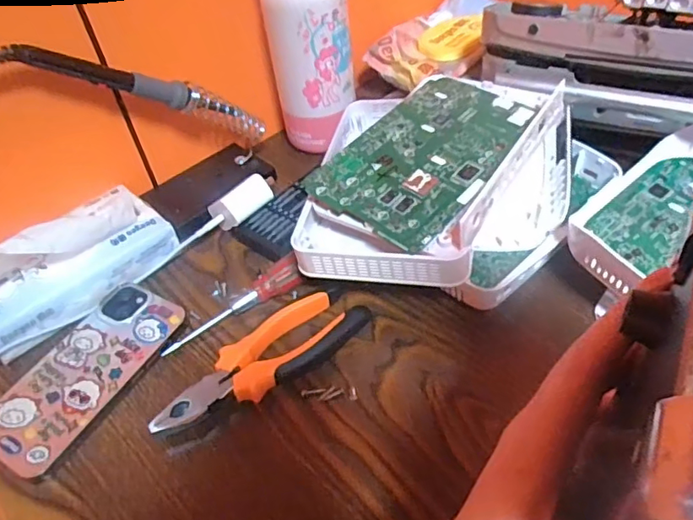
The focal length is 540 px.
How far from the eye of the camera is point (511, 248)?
16.00 inches

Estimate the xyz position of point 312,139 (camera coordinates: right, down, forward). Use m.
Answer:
(-0.032, -0.114, 0.515)

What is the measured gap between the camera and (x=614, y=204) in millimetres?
393

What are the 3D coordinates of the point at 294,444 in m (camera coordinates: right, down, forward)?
(-0.032, 0.114, 0.334)

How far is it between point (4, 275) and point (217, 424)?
0.628 ft

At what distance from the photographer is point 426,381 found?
1.161 ft

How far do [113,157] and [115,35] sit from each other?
0.100 m

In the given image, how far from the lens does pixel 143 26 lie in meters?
0.428

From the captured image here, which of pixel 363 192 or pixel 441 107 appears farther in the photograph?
pixel 441 107

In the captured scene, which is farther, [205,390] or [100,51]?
[100,51]

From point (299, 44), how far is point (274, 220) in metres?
0.150

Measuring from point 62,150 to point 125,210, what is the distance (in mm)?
78

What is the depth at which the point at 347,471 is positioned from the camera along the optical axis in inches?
12.58

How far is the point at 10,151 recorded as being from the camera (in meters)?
0.398

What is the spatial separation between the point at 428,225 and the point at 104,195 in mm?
281

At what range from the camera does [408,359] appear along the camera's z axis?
1.205ft

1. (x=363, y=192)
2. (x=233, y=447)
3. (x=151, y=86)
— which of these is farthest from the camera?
(x=151, y=86)

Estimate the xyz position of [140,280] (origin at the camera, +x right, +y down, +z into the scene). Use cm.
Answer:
(-16.4, 1.6, 42.9)

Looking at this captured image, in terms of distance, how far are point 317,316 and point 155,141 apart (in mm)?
223

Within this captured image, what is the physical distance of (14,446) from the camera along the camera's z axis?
13.23 inches

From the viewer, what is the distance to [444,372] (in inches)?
14.10

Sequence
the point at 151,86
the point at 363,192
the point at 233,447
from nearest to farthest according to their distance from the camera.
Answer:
the point at 233,447
the point at 363,192
the point at 151,86

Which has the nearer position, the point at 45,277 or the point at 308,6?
the point at 45,277
